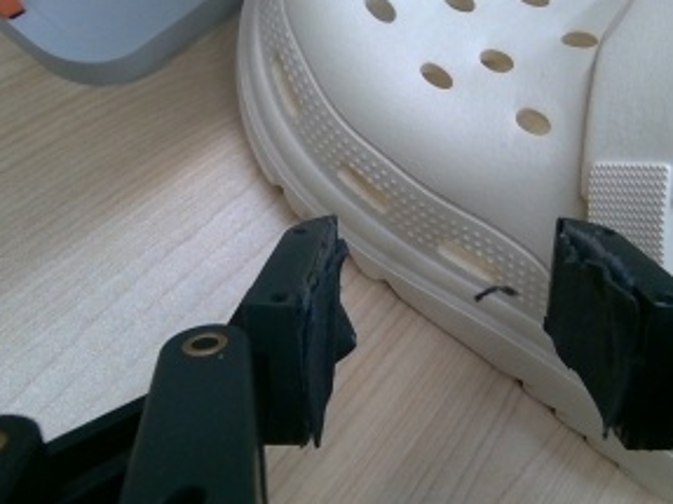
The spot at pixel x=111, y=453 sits 2.8 inches from the camera.
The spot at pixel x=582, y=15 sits 5.0 inches from the camera.
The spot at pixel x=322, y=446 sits 6.2 inches from the camera.
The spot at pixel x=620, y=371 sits 2.9 inches from the camera.
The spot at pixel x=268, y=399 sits 3.1 inches from the camera.
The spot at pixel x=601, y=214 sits 4.3 inches from the camera.
